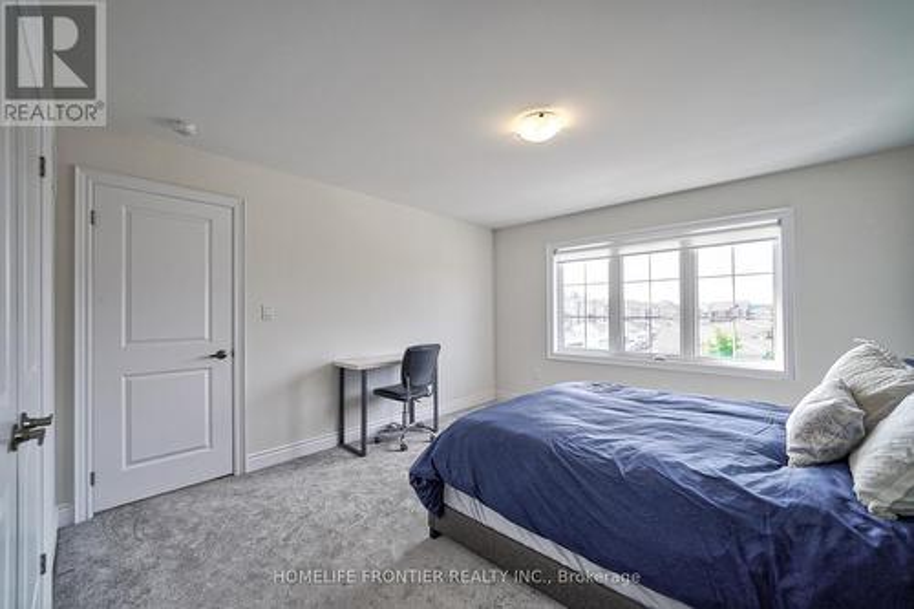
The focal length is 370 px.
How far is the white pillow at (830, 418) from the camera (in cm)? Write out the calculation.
Edge pixels: (825, 381), (825, 463)
Actual span: about 29.9 cm
Span in the image = 463 - 381 = 82 px
Distance = focal length * actual span / span in the image = 370 * 29.9 / 82 = 134.9 cm
